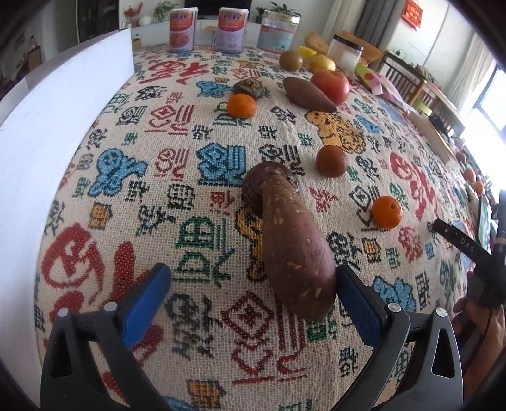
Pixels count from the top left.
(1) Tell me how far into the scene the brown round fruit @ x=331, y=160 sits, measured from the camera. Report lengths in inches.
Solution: It's roughly 6.4 inches from the lens.
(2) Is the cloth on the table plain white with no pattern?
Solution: No, the cloth is covered in colourful printed symbols and animal figures.
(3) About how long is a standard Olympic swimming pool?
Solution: A standard Olympic swimming pool is 50 metres long.
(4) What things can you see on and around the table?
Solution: I can see sweet potatoes, a red apple, small orange fruits, brown round fruits, several cans or jars, a patterned tablecloth, a chair and a person's hand.
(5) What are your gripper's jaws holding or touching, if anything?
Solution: Apparently nothing; a sweet potato lies between the open jaws.
